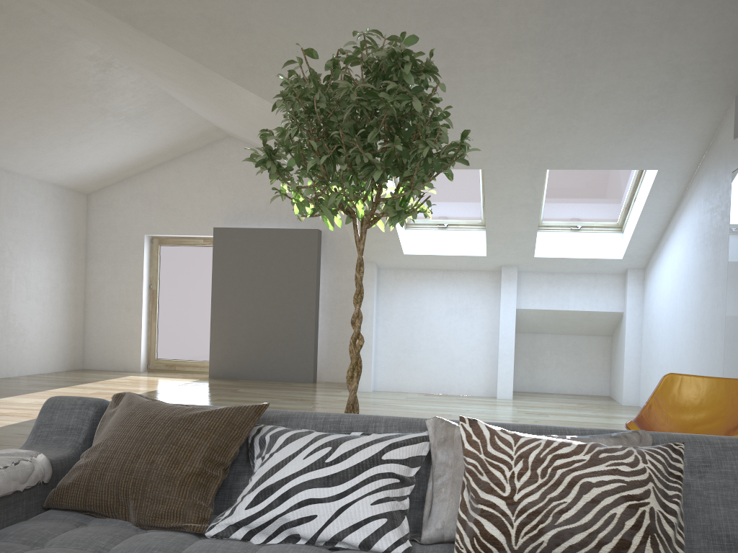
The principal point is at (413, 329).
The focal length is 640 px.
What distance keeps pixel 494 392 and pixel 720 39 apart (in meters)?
4.94

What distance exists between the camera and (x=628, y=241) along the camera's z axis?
7393mm

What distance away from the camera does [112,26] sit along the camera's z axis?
5.26 metres

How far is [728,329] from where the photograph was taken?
502cm

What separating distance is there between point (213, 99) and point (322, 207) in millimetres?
5365

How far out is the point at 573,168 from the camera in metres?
6.15

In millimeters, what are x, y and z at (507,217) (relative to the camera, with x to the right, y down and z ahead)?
(1041, -1242, 7106)

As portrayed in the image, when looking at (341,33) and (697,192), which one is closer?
(341,33)

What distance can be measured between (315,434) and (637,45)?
4201mm

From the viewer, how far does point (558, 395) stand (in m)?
8.84

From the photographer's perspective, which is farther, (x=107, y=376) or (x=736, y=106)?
(x=107, y=376)

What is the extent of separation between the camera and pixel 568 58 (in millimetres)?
4865

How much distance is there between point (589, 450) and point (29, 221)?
9.53m

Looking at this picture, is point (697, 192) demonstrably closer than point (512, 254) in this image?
Yes

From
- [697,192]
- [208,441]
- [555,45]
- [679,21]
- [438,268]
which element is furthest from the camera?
[438,268]

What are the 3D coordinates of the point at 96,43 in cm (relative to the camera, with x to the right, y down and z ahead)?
(-320, -290, 648)

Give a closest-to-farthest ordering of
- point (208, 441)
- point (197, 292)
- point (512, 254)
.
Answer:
1. point (208, 441)
2. point (512, 254)
3. point (197, 292)

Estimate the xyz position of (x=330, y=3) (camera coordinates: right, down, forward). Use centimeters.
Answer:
(-59, -233, 457)

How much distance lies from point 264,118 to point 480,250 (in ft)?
9.85

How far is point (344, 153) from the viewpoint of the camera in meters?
2.14

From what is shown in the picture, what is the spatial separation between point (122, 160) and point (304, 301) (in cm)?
338

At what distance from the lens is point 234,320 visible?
9465mm

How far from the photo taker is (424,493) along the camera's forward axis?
5.95 feet
